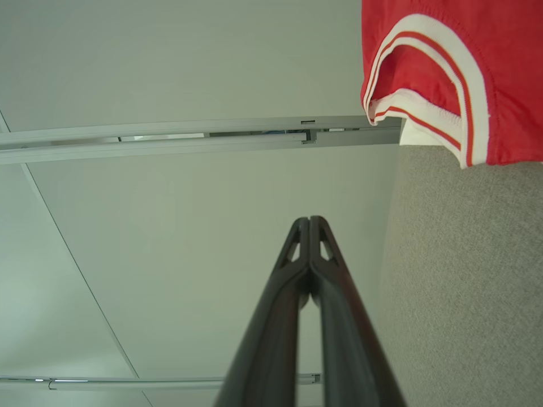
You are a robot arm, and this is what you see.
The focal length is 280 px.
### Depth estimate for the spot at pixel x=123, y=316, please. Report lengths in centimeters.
~87.0 centimeters.

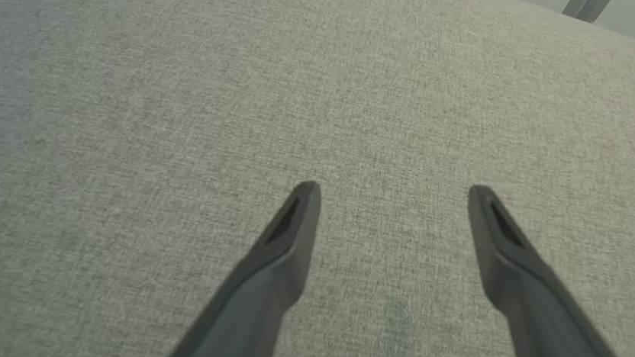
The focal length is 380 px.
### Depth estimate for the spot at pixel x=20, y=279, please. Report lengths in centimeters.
~13.7 centimeters.

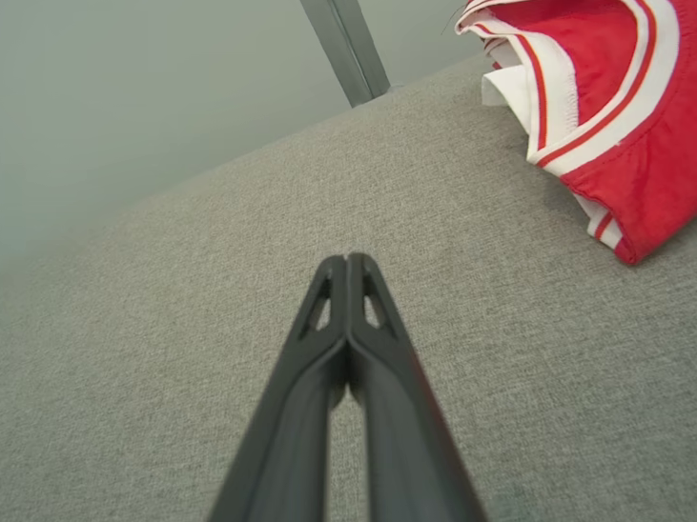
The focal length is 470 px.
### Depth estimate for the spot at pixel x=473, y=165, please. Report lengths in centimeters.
~26.3 centimeters.

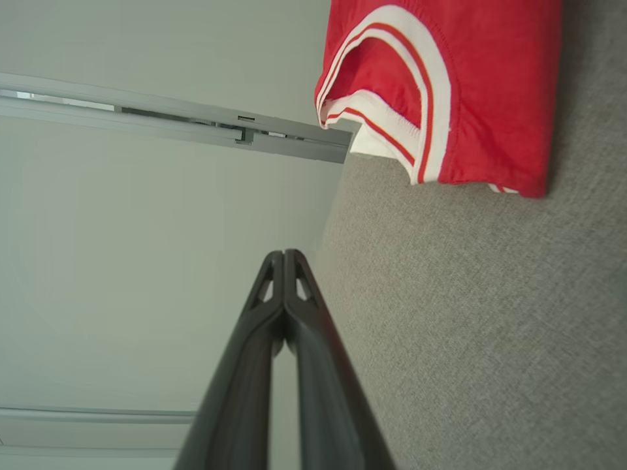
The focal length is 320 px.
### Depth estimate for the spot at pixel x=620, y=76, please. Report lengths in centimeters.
~11.0 centimeters.

